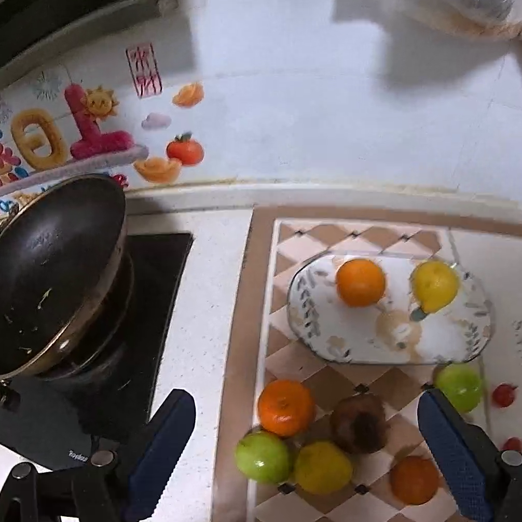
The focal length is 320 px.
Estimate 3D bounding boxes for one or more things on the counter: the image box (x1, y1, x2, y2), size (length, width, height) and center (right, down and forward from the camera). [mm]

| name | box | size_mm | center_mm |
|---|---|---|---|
| small red tomato | [491, 383, 517, 408] | [34, 28, 24] | [296, 161, 284] |

